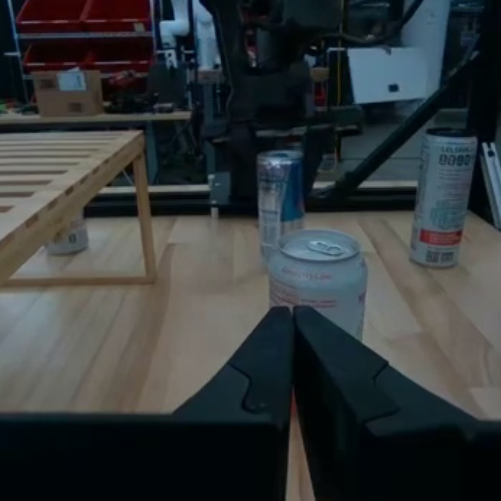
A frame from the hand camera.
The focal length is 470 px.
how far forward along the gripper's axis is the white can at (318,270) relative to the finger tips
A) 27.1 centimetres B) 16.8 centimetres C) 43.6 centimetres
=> B
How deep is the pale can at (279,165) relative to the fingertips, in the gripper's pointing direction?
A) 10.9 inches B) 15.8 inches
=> B
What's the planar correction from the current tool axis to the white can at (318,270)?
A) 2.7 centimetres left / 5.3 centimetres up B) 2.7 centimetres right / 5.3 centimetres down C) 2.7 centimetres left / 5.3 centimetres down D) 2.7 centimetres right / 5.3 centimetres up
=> B
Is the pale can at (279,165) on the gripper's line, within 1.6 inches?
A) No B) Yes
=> B
